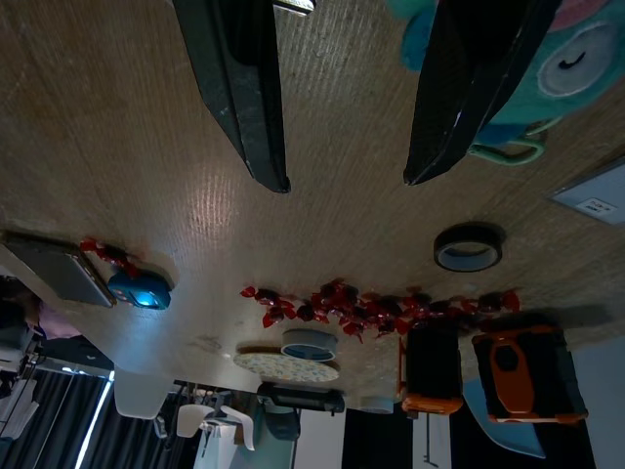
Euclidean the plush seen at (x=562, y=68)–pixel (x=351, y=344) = 0.484 meters
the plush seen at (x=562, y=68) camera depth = 0.127 meters
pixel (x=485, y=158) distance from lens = 0.213 meters
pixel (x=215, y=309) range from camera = 0.503 meters
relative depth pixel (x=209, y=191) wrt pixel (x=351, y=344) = -0.285 meters
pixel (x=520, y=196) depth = 0.246 meters
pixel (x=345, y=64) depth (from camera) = 0.180 meters
